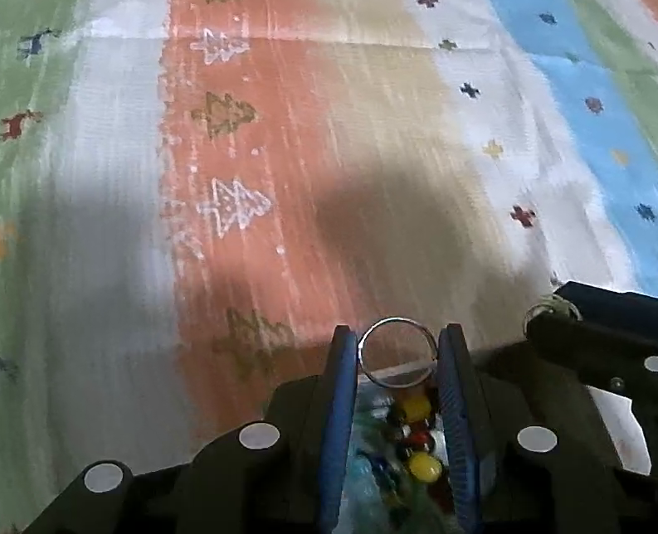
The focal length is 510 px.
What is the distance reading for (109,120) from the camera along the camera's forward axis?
293 millimetres

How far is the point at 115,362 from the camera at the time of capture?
232mm

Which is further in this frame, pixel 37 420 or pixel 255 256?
pixel 255 256

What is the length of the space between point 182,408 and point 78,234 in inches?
4.32

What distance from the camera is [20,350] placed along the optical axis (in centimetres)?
21.9

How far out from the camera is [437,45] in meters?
0.393

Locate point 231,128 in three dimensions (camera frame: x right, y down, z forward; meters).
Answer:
(-0.063, -0.086, 0.312)

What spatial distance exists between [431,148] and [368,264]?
0.348ft

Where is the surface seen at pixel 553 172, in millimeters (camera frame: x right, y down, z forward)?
(168, -71, 354)

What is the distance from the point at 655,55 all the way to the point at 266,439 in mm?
658

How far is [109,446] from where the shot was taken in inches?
8.37

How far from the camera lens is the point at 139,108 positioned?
303 millimetres

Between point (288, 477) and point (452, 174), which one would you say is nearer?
point (288, 477)

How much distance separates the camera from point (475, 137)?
13.98 inches

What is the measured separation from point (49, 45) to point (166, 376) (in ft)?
0.843

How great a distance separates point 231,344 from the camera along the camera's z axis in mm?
252

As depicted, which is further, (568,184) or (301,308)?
(568,184)
